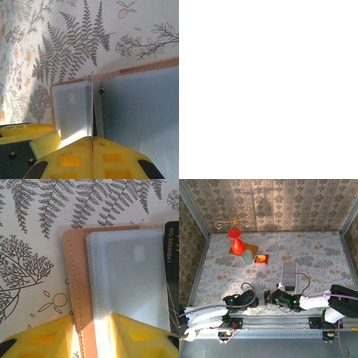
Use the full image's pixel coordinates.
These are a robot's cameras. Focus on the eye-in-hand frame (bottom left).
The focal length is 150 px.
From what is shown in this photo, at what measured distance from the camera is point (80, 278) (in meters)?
0.089

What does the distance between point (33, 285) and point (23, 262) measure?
14 millimetres

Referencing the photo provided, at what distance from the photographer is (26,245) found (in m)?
0.084

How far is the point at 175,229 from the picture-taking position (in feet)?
0.329

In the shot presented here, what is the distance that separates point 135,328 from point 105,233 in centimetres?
5.6

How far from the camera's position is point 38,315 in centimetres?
8.8

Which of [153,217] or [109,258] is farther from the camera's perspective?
[153,217]

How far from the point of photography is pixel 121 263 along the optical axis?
94 mm

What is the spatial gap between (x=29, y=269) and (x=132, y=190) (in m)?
0.094

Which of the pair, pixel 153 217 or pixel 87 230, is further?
pixel 153 217

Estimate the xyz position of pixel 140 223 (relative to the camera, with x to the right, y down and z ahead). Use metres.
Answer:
(0.040, -0.035, 0.114)

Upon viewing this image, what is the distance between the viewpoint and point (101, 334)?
9.5cm

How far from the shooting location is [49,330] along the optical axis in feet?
0.235

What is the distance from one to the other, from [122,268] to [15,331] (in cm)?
7.5

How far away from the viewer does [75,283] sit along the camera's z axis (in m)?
0.089

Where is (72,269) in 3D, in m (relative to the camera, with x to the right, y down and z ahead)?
(-0.010, 0.001, 0.088)
